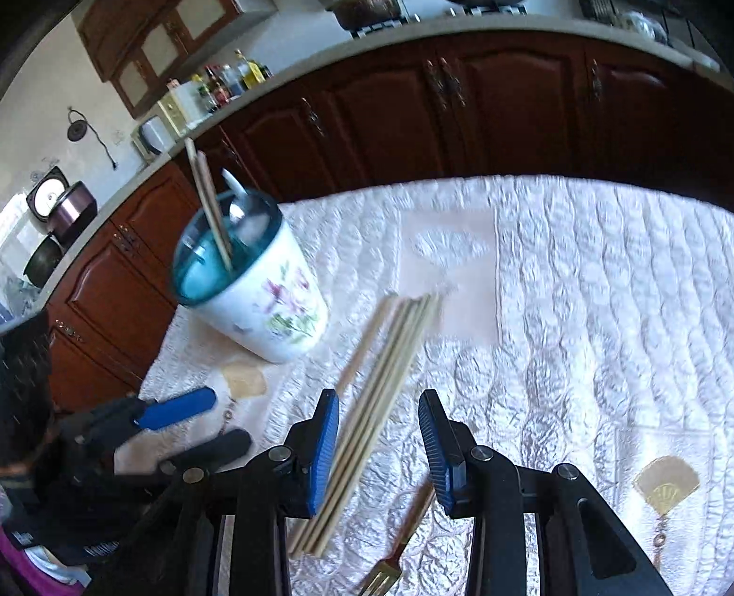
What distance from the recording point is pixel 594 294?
0.635 feet

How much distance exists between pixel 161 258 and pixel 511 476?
1409mm

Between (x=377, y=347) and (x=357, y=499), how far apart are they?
12.6 centimetres

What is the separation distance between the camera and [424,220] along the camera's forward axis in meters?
0.29

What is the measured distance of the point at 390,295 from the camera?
0.905ft

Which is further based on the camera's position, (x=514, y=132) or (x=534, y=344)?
(x=514, y=132)

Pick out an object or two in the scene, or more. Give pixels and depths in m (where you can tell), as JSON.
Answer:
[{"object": "gold fan-shaped charm", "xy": [668, 486]}, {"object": "gold fork", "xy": [398, 542], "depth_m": 0.137}, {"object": "chopsticks", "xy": [393, 363], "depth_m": 0.229}]

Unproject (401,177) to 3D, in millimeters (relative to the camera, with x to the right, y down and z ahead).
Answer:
(114, -405, 910)

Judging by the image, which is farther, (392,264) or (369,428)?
(392,264)

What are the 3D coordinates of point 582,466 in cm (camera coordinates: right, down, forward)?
(13.9, 10.4, 12.4)

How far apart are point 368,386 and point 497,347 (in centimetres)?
10.6

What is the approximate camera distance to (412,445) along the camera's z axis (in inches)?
7.16

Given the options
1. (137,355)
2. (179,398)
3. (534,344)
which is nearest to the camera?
(179,398)

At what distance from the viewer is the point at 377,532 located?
0.480ft

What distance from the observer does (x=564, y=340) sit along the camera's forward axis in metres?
0.19

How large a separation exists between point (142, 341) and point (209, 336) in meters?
1.01

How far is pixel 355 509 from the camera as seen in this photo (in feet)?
0.53

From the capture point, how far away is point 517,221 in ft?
0.79
